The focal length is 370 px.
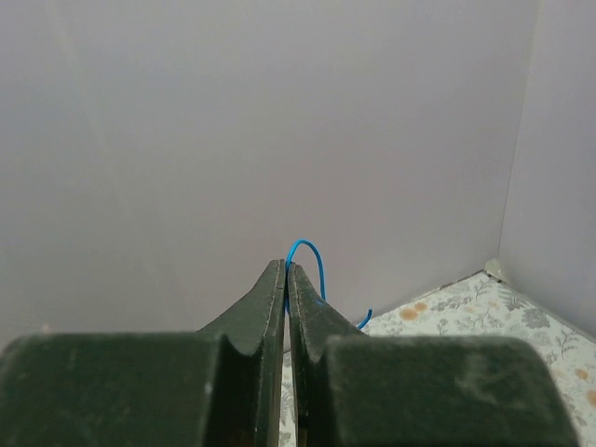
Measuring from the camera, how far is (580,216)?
715 millimetres

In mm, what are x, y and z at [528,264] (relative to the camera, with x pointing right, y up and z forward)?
(576, -90, 875)

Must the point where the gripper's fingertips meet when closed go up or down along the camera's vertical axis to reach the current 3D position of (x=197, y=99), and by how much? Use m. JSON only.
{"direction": "up", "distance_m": 0.201}

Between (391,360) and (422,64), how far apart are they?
0.710 m

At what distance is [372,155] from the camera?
676 mm

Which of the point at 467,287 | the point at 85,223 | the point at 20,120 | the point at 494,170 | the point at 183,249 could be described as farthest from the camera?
the point at 467,287

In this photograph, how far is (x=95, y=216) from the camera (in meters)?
0.533

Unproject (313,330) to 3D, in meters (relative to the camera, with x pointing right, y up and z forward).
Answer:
(0.005, -0.022, 0.080)

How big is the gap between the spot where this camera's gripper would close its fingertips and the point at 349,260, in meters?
0.628

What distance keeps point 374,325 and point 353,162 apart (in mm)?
387

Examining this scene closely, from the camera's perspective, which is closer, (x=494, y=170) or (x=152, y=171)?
(x=152, y=171)

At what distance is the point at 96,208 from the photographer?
0.529 metres

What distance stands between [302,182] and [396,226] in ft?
0.837

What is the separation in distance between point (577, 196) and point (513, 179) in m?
0.155

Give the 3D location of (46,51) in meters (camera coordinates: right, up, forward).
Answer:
(-0.294, 0.211, 0.434)

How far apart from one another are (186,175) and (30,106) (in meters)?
0.211

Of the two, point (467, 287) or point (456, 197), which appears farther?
point (467, 287)

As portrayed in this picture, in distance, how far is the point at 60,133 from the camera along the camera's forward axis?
1.555ft

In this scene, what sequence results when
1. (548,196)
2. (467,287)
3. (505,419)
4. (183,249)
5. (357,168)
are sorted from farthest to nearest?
(467,287) → (548,196) → (357,168) → (183,249) → (505,419)

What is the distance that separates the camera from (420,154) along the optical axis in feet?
2.362

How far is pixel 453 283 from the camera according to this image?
3.019ft

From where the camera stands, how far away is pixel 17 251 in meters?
0.512

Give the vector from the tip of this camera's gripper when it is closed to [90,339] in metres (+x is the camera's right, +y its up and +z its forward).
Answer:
(-0.017, 0.007, -0.116)

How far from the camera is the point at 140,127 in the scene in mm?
507

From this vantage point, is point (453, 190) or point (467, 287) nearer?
point (453, 190)

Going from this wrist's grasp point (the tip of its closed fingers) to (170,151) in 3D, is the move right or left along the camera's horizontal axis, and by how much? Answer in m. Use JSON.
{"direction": "left", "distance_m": 0.175}

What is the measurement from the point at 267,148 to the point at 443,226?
0.474 m
